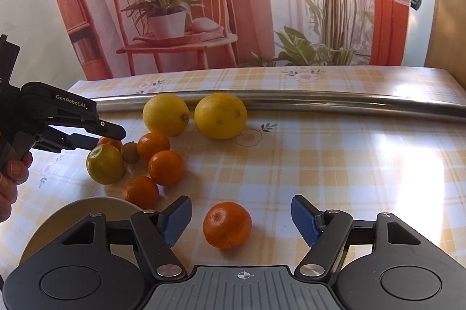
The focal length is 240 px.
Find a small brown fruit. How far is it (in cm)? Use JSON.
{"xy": [130, 152], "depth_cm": 26.8}
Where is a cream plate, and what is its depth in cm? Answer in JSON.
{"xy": [57, 214], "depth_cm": 19.8}
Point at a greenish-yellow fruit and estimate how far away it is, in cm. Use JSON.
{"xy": [105, 164], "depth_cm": 23.7}
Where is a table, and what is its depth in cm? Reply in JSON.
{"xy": [366, 163], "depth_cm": 23.2}
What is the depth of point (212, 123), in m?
0.258
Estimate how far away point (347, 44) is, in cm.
58.3
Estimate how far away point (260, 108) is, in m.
0.308
